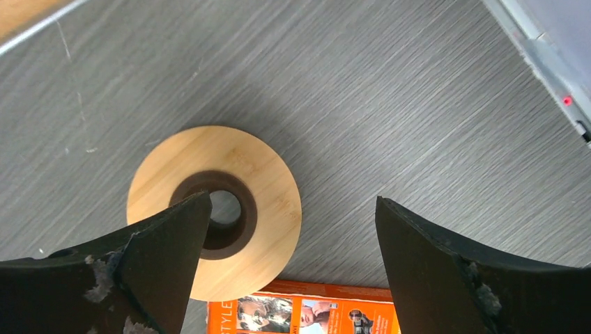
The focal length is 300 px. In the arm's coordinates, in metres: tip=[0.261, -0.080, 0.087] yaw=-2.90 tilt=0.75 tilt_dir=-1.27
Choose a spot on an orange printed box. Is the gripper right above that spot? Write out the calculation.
Orange printed box: at (294, 307)
Where the gripper would land: (297, 182)
Offset right in the picture ≈ -0.002 m
Offset up in the picture ≈ -0.092 m
Picture right, in the arm's axes = (cos(yaw), sin(yaw)) = (cos(-2.90), sin(-2.90)) = (-0.971, -0.239)
Picture up, in the arm's axes = (-sin(yaw), cos(yaw)) = (0.239, -0.971)
Move = offset right * picture right + offset up * picture up = -0.002 * (-0.971, -0.239) + (-0.092) * (0.239, -0.971) = (-0.020, 0.090) m
Target = tip + move = (0.261, -0.080) + (-0.020, 0.090) = (0.241, 0.010) m
Length of the move = sqrt((-0.020)^2 + 0.090^2) = 0.092 m
Lined up (within 0.02 m)? 0.092 >= 0.02, so no
